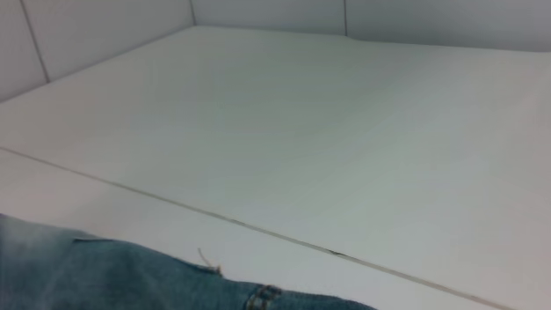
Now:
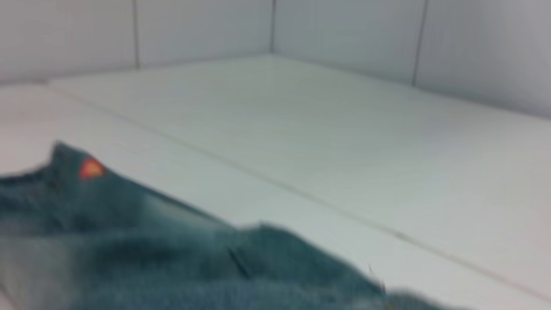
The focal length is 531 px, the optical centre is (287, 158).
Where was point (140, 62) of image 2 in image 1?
[49, 77]
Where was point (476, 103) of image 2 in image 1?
[413, 45]
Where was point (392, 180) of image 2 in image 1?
[326, 177]
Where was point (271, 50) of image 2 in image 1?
[194, 22]
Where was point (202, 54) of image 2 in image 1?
[117, 48]
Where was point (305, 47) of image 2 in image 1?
[227, 14]
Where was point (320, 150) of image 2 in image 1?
[249, 152]
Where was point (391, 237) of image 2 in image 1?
[326, 261]
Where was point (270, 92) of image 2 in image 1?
[194, 81]
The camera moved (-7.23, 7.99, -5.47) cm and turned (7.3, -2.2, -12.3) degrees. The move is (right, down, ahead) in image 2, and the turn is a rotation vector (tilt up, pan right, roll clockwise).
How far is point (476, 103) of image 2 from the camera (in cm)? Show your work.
Match in image 1: (413, 45)
Lens distortion: small
Corrected for the turn = (413, 45) rotated by (-7.3, 2.2, 12.3) degrees = (446, 144)
Disparity in y = 144 - 103 = 41 px
Pixels from centre = 144 - 158 = -14 px
Depth = (focal length * move down - pixels from centre * move ahead) / disparity = (531 * 7.99 - (-14) * (-5.47)) / 41 = (4242.69 - 76.58) / 41 = 4166.11 / 41 = 101.6 cm
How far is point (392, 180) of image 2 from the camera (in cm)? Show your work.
Match in image 1: (326, 177)
Lens distortion: small
Corrected for the turn = (326, 177) rotated by (-7.3, 2.2, 12.3) degrees = (335, 255)
Disparity in y = 255 - 180 = 75 px
Pixels from centre = 255 - 158 = 97 px
Depth = (focal length * move down - pixels from centre * move ahead) / disparity = (531 * 7.99 - 97 * (-5.47)) / 75 = (4242.69 - (-530.59)) / 75 = 4773.28 / 75 = 63.6 cm
